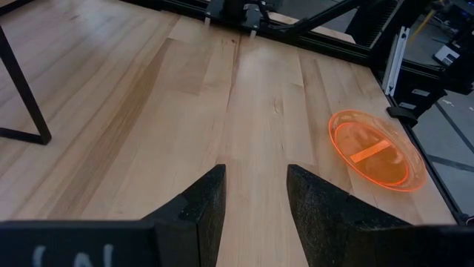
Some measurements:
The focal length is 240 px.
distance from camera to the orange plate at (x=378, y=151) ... 38.0 cm
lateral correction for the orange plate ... Right: 21.1 cm
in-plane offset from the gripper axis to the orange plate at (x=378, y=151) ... Right: 21.1 cm and down: 9.8 cm
